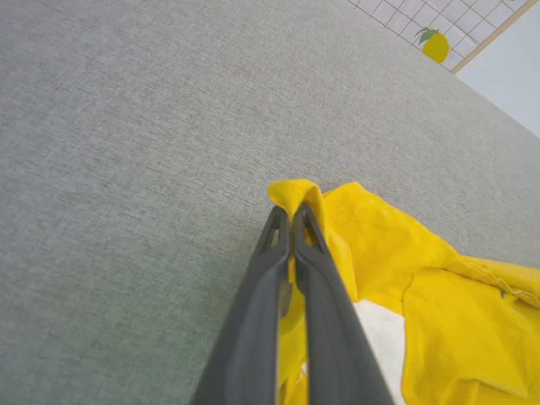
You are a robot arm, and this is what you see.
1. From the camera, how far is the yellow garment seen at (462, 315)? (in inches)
6.4 in.
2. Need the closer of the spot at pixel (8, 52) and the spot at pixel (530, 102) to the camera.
The spot at pixel (8, 52).
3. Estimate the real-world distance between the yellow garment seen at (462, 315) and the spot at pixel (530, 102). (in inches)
49.7 in.
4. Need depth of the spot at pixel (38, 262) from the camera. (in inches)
4.4 in.
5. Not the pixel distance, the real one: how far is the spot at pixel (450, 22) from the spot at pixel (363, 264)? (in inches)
34.0 in.
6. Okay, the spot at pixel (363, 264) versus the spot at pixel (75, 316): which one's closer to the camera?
The spot at pixel (75, 316).
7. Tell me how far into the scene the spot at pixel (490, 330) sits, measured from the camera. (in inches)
6.5 in.
